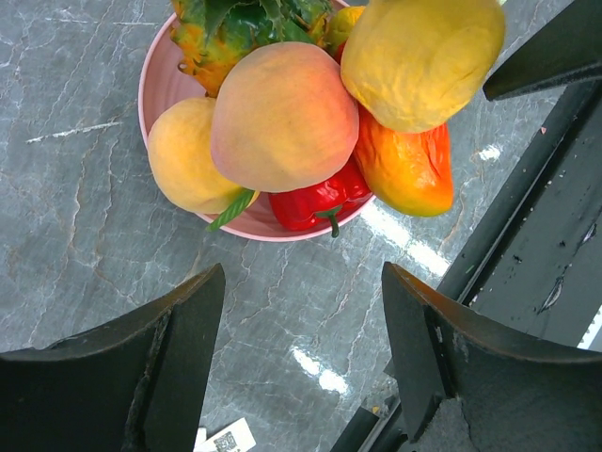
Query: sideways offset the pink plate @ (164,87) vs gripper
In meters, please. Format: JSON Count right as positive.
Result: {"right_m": -0.105}
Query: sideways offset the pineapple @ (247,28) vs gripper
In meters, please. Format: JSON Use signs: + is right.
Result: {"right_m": -0.029}
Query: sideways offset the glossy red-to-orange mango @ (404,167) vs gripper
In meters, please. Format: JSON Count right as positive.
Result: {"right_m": 0.056}
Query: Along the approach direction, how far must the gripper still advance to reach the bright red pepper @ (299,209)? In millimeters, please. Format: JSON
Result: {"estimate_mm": 79}
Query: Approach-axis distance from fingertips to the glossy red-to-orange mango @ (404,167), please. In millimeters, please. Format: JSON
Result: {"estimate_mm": 73}
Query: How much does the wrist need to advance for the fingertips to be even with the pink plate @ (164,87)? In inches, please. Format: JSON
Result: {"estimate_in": 6.9}
